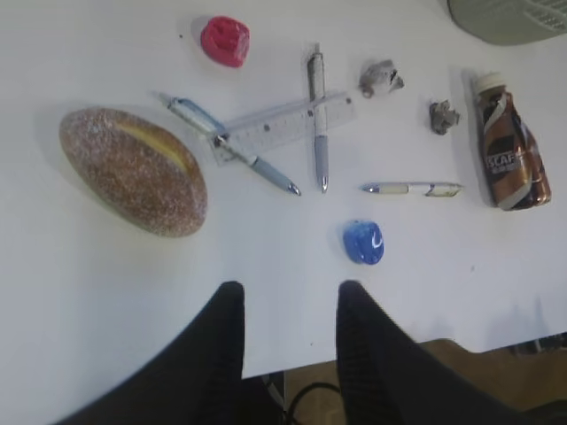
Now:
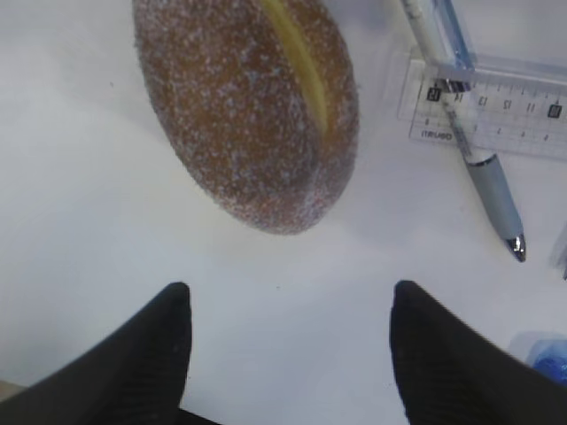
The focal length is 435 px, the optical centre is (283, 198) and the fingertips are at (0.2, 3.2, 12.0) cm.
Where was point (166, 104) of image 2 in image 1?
[119, 187]
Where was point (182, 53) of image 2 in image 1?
[117, 164]
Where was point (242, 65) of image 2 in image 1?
[143, 157]
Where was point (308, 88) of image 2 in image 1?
[170, 156]
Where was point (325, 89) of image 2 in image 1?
[177, 153]
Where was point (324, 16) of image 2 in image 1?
[160, 128]
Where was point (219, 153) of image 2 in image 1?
[152, 193]
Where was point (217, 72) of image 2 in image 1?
[135, 163]
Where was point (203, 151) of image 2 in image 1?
[145, 197]
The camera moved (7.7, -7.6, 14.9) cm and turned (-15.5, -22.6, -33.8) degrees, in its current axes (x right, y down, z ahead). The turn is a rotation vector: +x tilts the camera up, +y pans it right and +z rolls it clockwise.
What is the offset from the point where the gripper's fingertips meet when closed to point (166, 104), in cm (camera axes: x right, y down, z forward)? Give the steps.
Same point in image 1: (119, 187)
Lens distortion: small
Without the rotation = (119, 187) rotated by (15.5, 22.6, 33.8) degrees = (353, 33)
Disparity in x = 353 - 166 = 187 px
Pixels from centre = 353 - 283 = 70 px
Depth = (focal length · move right - pixels from centre · move ahead) / disparity = (435 · 7.7 - 70 · 14.9) / 187 = (3349.5 - 1043) / 187 = 2306.5 / 187 = 12.3 cm
Right of the camera = (x - centre x) · depth / focal length = (166 - 283) · 12.3 / 435 = -3.3 cm
Down from the camera = (y - centre y) · depth / focal length = (104 - 198) · 12.3 / 435 = -2.7 cm
Offset = (right, down, depth) - fingertips = (-3.3, -2.7, 12.3) - (0.2, 3.2, 12.0) = (-3.5, -5.9, 0.3) cm
Is that point where the fingertips would close? no
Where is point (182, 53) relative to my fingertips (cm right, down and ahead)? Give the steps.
Same point in image 1: (117, 164)
Lens distortion: small
Without the rotation = (117, 164) rotated by (15.5, 22.6, 33.8) degrees = (364, 10)
Disparity in x = 364 - 182 = 182 px
Pixels from centre = 364 - 283 = 81 px
Depth = (focal length · move right - pixels from centre · move ahead) / disparity = (435 · 7.7 - 81 · 14.9) / 182 = (3349.5 - 1206.9) / 182 = 2142.6 / 182 = 11.8 cm
Right of the camera = (x - centre x) · depth / focal length = (182 - 283) · 11.8 / 435 = -2.7 cm
Down from the camera = (y - centre y) · depth / focal length = (53 - 198) · 11.8 / 435 = -3.9 cm
Offset = (right, down, depth) - fingertips = (-2.7, -3.9, 11.8) - (0.2, 3.2, 12.0) = (-2.9, -7.1, -0.2) cm
Is that point where the fingertips would close? no
